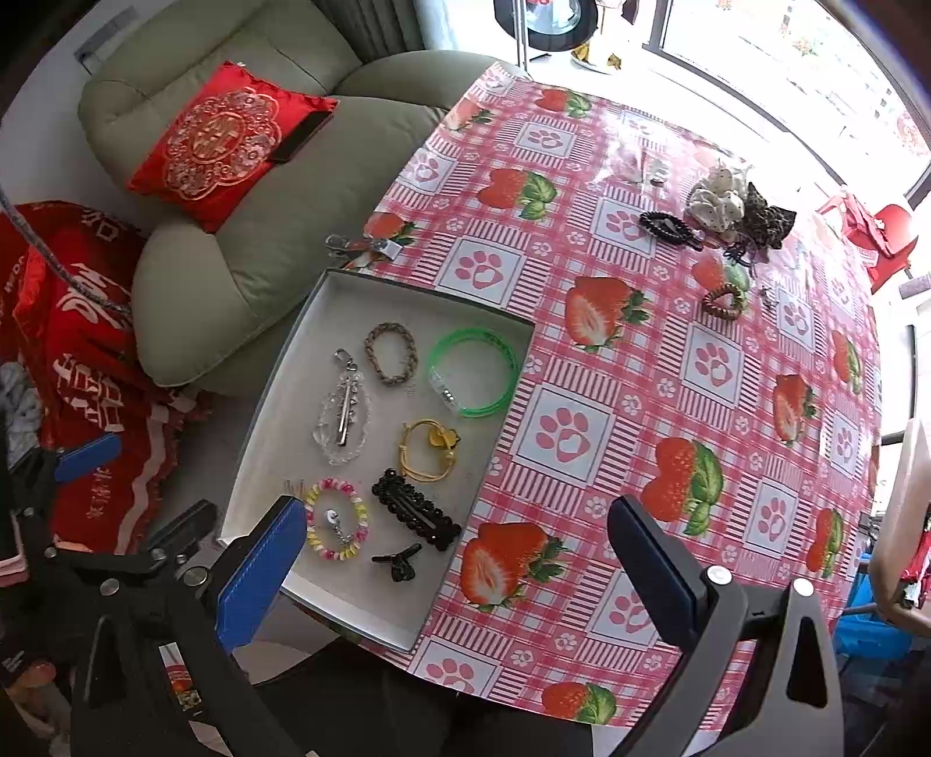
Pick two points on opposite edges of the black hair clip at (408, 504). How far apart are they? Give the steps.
Actual size ≈ 8.0 cm
Edge pixels: (379, 479), (452, 542)
Size in pixels = √((452 - 379)² + (542 - 479)²) = 96 px
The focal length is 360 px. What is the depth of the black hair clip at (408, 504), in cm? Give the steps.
Depth = focal length × actual size / size in pixels = 360 × 8.0 / 96 = 30.0 cm
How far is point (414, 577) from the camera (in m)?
0.274
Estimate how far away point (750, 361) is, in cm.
28.2
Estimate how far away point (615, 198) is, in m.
0.344
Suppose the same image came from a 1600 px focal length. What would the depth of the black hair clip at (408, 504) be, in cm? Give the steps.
Depth = focal length × actual size / size in pixels = 1600 × 8.0 / 96 = 133.3 cm
